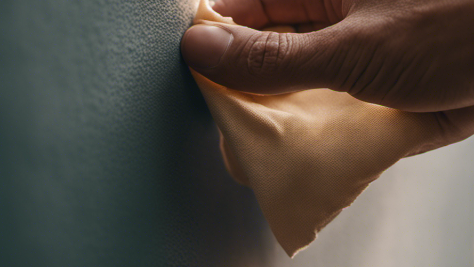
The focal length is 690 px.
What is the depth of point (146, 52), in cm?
26.3
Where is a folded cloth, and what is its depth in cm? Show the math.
Position in the image: (305, 146)
Endpoints: (191, 72), (377, 177)
Size in the image = √((377 - 191)² + (177 - 72)²) = 214 px
Actual size ≈ 8.5 cm
Distance from the camera = focal length × actual size / size in the image = 690 × 8.5 / 214 = 27.4 cm
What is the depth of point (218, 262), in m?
0.30
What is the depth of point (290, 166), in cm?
27.1
